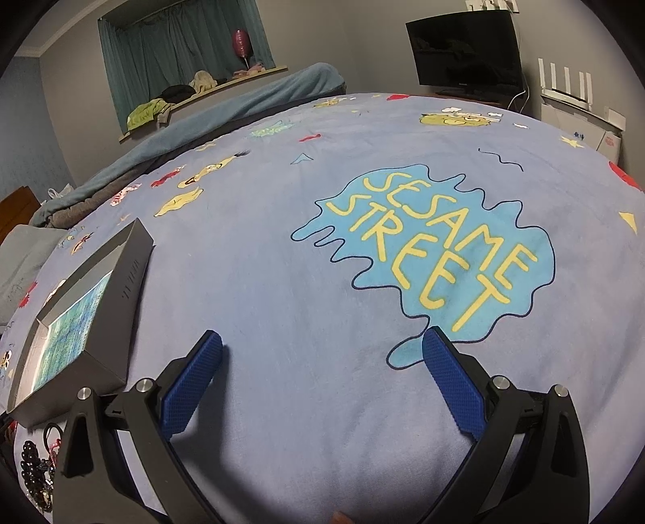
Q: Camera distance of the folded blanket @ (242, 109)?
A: 34.2 inches.
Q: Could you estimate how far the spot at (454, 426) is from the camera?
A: 2.4 inches or so.
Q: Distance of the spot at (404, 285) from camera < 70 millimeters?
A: No
